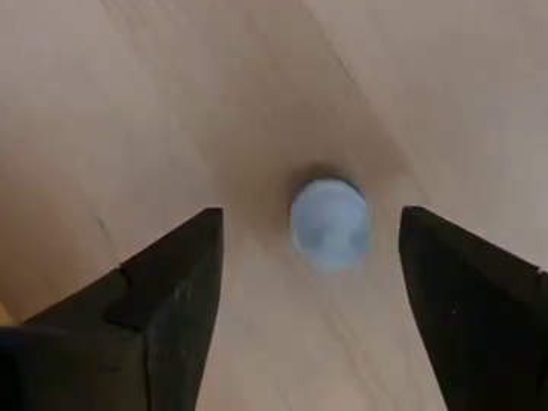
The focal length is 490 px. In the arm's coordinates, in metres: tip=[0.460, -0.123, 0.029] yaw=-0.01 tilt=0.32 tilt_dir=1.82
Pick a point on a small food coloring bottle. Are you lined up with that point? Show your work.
Small food coloring bottle: at (331, 224)
Spot straight below the gripper: (317, 218)
Gap right in the image ≈ 0.003 m
Gap up in the image ≈ -0.002 m
Image right, in the arm's axes = (cos(yaw), sin(yaw)) = (cos(-0.01), sin(-0.01)) = (1.000, -0.010)
Image up, in the arm's axes = (-sin(yaw), cos(yaw)) = (0.010, 1.000)
Move = gap right × image right + gap up × image up = 0.003 × (1.000, -0.010) + (-0.002) × (0.010, 1.000) = (0.003, -0.002) m
Target = tip + move = (0.460, -0.123) + (0.003, -0.002) = (0.463, -0.125) m
Length of the move = √(0.003² + (-0.002)²) = 0.004 m
Lined up (within 0.02 m)? 0.004 < 0.02, so yes
